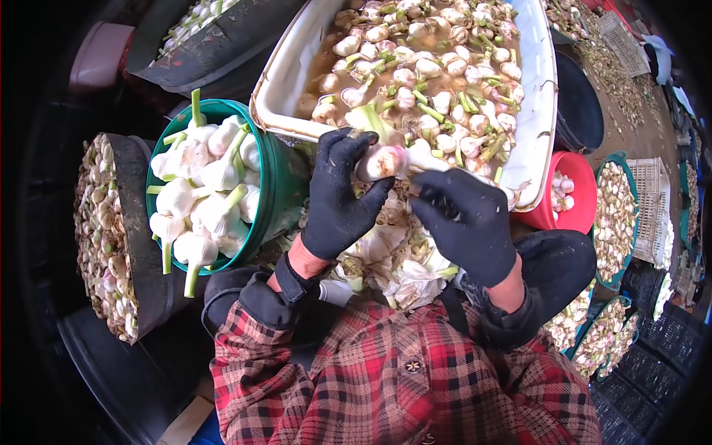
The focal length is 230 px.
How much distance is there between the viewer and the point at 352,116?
217 mm

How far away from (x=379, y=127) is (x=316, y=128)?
109 millimetres

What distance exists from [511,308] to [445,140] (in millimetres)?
304

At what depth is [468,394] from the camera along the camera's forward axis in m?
0.162

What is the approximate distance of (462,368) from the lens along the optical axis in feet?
0.624

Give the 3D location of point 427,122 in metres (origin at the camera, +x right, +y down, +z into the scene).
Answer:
(0.101, -0.196, 0.376)

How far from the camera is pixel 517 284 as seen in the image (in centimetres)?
20.0

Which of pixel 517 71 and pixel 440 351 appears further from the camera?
pixel 517 71

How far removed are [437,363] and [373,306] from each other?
224 mm

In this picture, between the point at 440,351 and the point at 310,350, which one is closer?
the point at 440,351

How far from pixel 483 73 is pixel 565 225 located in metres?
0.538

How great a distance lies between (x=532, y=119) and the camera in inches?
12.59

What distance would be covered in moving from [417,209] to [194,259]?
32.3cm

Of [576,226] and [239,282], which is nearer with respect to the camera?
[239,282]

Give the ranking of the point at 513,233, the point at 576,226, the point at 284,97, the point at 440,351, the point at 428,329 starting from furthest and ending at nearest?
the point at 513,233 > the point at 576,226 > the point at 284,97 > the point at 428,329 > the point at 440,351

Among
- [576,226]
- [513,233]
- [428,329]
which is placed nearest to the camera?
[428,329]

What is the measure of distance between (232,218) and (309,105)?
0.809 feet

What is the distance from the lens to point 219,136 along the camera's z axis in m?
0.248

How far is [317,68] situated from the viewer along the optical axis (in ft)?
1.212

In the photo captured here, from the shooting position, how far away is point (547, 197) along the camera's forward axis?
430 mm

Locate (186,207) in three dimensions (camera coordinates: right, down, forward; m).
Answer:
(-0.282, -0.033, 0.262)

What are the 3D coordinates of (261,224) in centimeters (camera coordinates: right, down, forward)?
(-16.6, -0.7, 31.4)

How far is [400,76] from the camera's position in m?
0.365
